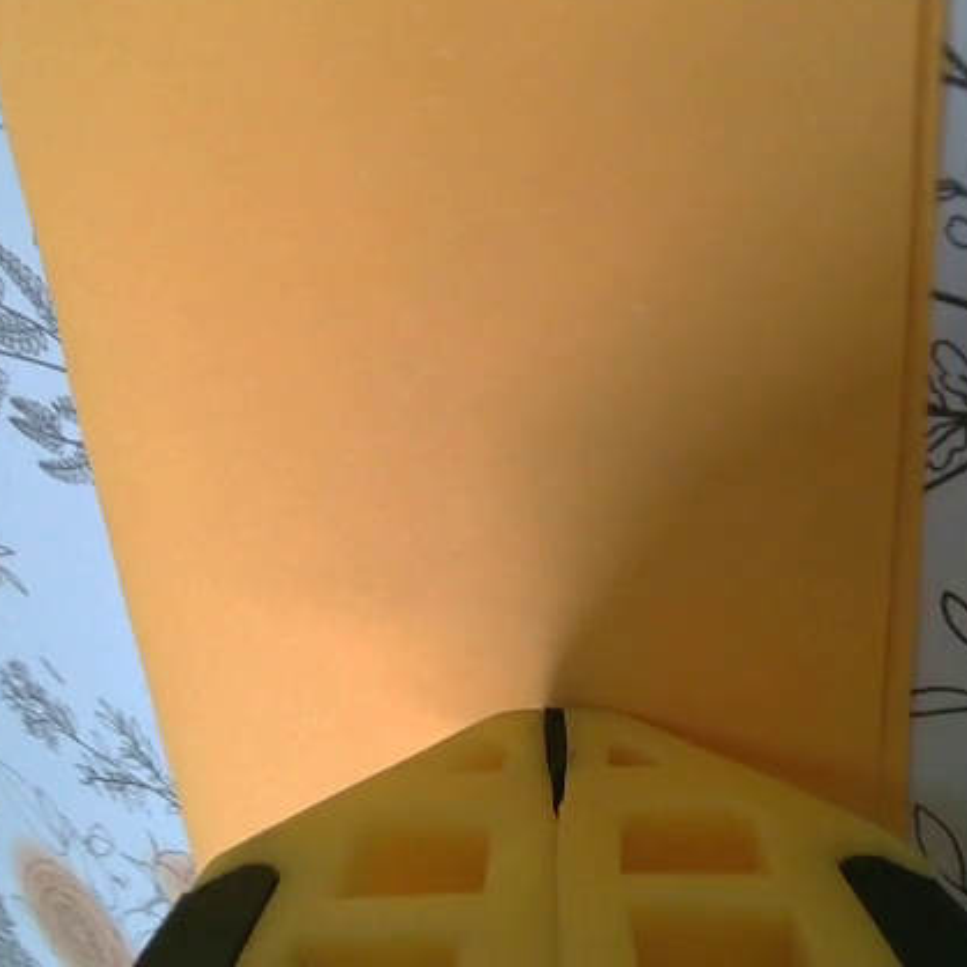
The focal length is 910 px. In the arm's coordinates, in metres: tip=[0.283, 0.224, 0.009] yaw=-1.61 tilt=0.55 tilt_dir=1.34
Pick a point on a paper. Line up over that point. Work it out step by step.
Paper: pixel (470, 318)
Where the gripper would land: (561, 749)
Error right in the image ≈ -0.008 m
Error up in the image ≈ 0.046 m
Image right, in the arm's axes = (cos(yaw), sin(yaw)) = (cos(-1.61), sin(-1.61)) = (-0.039, -0.999)
Image up, in the arm's axes = (-sin(yaw), cos(yaw)) = (0.999, -0.039)
Move = error right × image right + error up × image up = -0.008 × (-0.039, -0.999) + 0.046 × (0.999, -0.039) = (0.046, 0.006) m
Target = tip + move = (0.283, 0.224) + (0.046, 0.006) = (0.329, 0.230) m
Distance to move = √(0.046² + 0.006²) = 0.046 m
Lined up before moving (within 0.02 m)? 0.046 ≥ 0.02, so no
